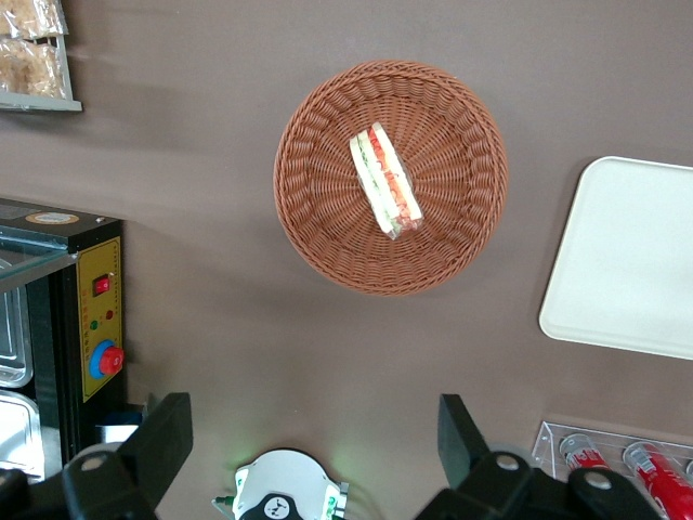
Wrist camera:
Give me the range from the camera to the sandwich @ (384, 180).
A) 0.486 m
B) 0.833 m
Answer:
A
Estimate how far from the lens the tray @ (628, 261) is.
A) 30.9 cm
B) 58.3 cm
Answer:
B
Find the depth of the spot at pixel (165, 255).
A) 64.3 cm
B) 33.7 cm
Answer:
A
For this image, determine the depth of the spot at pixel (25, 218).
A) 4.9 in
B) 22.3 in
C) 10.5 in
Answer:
B
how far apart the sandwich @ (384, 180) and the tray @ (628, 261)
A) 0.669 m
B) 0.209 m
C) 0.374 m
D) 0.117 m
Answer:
C
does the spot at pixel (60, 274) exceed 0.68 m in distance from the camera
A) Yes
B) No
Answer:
B
